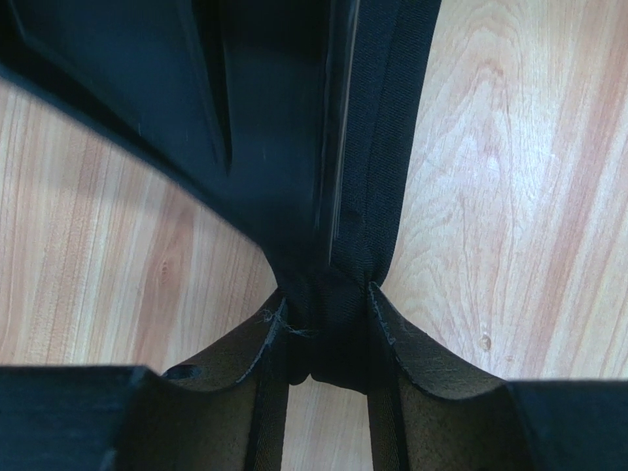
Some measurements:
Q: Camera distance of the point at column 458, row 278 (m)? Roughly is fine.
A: About 0.15 metres.
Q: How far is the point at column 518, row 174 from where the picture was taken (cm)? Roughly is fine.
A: About 15 centimetres.
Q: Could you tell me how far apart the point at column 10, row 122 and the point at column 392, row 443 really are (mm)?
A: About 185 millimetres.
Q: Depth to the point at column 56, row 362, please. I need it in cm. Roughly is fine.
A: About 17 centimetres.
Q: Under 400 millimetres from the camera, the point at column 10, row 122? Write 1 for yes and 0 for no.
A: 1
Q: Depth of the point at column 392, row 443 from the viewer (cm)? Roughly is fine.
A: About 7 centimetres.
